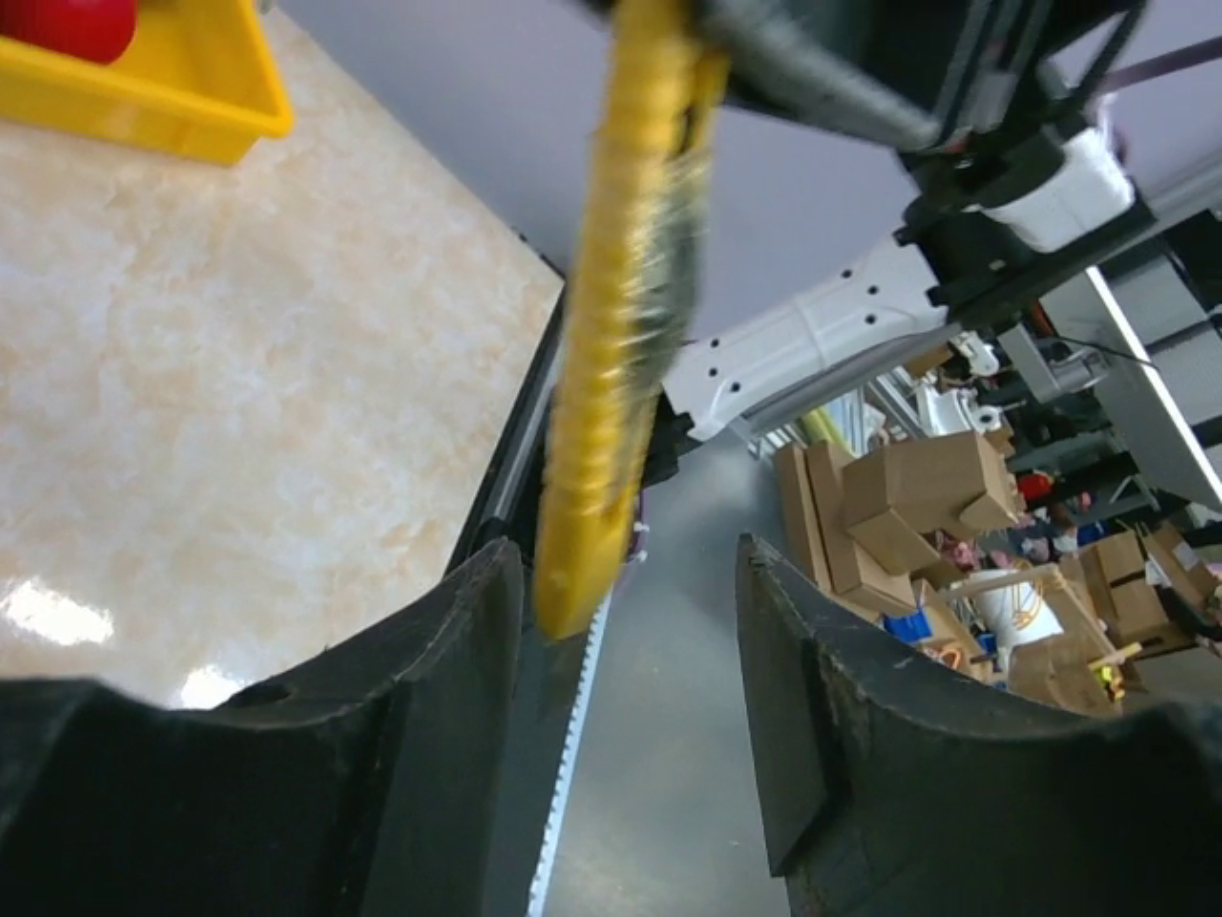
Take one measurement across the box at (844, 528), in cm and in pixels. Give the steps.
Physical size ≈ 22.2 cm
Endpoints: (808, 449), (884, 614)
Size in pixels = √((884 − 808)² + (614 − 449)²) = 182 px
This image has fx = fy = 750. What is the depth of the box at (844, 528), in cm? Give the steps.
Depth = focal length × physical size / size in pixels = 750 × 22.2 / 182 = 91.5 cm
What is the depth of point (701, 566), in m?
0.76
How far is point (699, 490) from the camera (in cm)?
81.5
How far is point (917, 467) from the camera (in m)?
0.85
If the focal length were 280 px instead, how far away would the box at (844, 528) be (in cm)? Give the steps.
Depth = focal length × physical size / size in pixels = 280 × 22.2 / 182 = 34.2 cm
